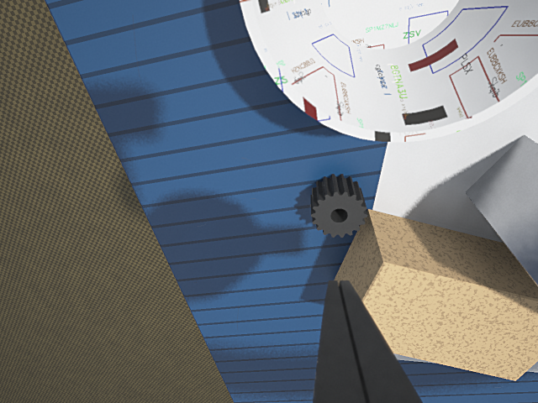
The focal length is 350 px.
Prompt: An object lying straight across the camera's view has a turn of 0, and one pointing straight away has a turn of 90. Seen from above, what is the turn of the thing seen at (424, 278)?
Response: Approx. 14°

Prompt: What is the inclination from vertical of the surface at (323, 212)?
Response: Approx. 90°

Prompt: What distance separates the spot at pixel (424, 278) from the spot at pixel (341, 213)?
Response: Approx. 56 millimetres

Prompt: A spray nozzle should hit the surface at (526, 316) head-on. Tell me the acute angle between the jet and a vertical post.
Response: Approx. 0°

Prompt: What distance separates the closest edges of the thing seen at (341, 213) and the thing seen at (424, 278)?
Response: Approx. 6 millimetres

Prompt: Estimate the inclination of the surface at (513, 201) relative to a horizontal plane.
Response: Approx. 90°

